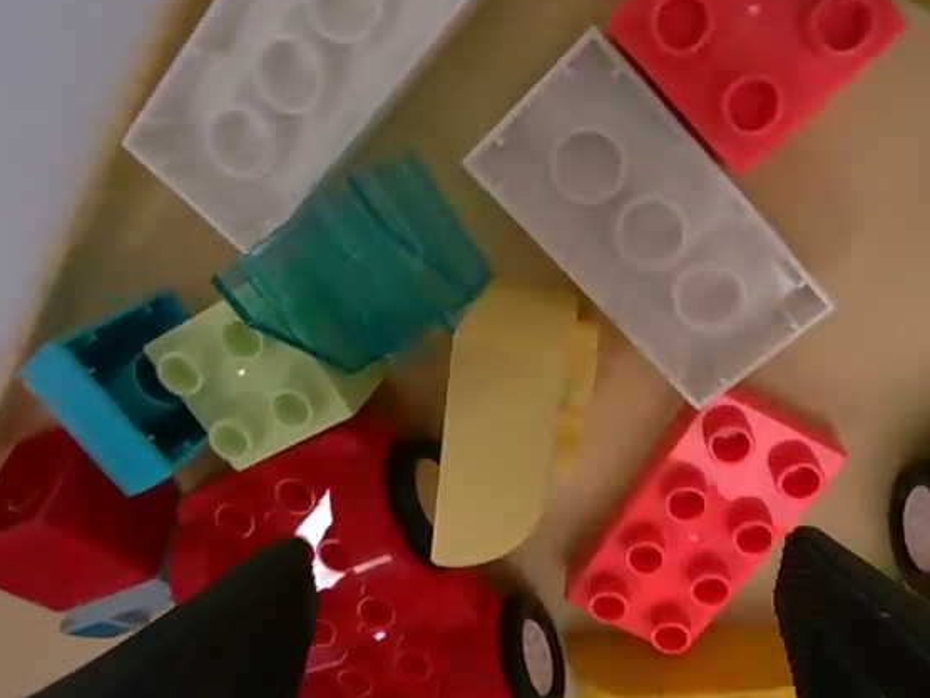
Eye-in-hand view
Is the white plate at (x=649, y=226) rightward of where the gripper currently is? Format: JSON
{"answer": true}
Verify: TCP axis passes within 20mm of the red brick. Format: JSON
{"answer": false}
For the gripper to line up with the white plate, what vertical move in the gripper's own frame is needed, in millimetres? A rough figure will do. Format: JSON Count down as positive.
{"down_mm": -38}
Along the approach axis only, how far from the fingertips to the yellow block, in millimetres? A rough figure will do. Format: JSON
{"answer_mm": 29}
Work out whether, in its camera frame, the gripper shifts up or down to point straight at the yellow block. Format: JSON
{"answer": "down"}
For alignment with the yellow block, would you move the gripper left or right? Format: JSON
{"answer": "right"}
